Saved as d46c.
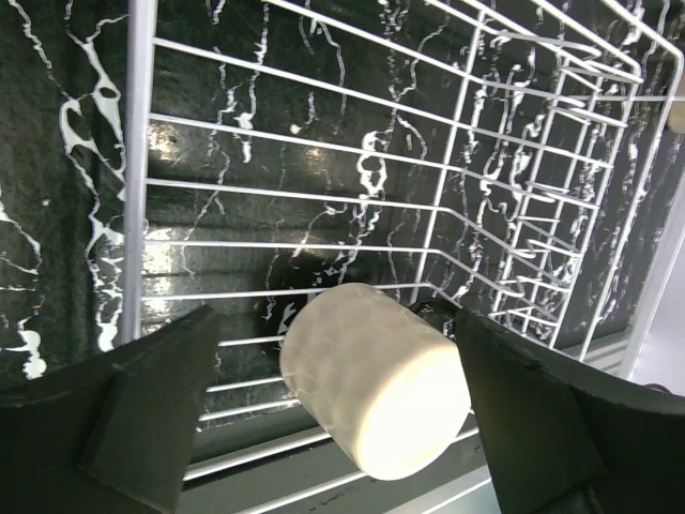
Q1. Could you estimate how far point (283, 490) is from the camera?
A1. 325 mm

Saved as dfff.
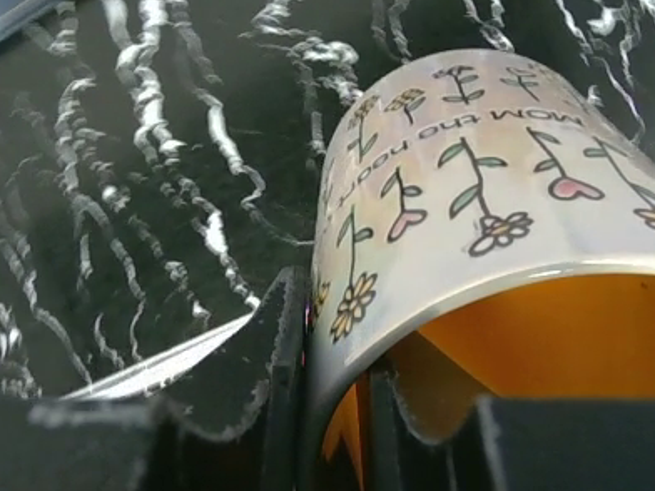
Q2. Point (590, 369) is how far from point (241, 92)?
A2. 343 mm

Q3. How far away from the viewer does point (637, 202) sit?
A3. 93 mm

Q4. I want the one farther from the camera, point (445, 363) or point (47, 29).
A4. Point (47, 29)

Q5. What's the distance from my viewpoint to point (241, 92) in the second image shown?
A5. 440 mm

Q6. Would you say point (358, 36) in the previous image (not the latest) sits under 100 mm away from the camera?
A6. No

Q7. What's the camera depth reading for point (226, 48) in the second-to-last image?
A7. 211 mm

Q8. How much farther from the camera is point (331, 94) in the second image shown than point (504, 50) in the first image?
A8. 106 mm

